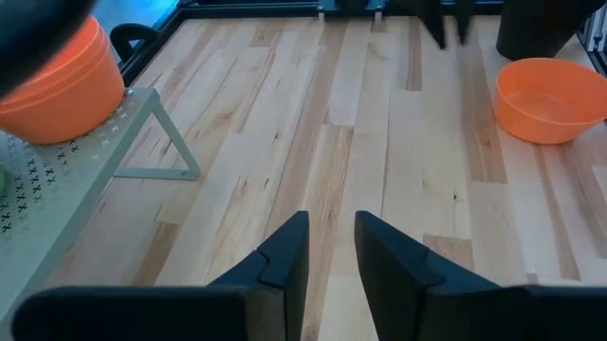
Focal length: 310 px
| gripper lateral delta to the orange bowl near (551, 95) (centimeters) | 31.0 to the right |
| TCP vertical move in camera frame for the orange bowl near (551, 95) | up |
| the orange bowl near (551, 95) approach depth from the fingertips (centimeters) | 31.3 |
